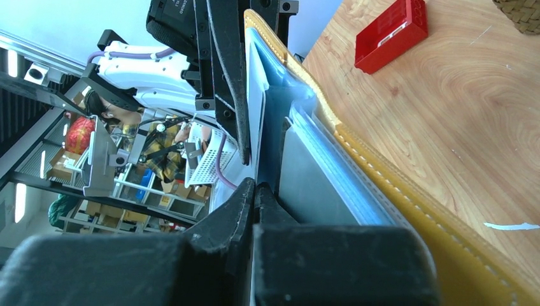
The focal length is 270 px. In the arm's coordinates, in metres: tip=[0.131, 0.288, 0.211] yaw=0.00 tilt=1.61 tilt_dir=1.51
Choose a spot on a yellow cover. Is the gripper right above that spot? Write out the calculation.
Yellow cover: pixel (483, 280)
Where the gripper would land: (466, 261)
Error right in the image ≈ 0.080 m
Error up in the image ≈ -0.073 m
Image right, in the arm's axes = (cos(yaw), sin(yaw)) = (cos(0.00), sin(0.00)) = (1.000, 0.000)
Image up, in the arm's axes = (-sin(yaw), cos(yaw)) = (0.000, 1.000)
Move = error right * image right + error up * image up = 0.080 * (1.000, 0.000) + (-0.073) * (0.000, 1.000) = (0.080, -0.073) m
Goal = tip + move = (0.131, 0.288) + (0.080, -0.073) = (0.211, 0.215) m
Distance to move = sqrt(0.080^2 + (-0.073)^2) = 0.108 m
Lined up (within 0.02 m)? 0.108 >= 0.02, so no
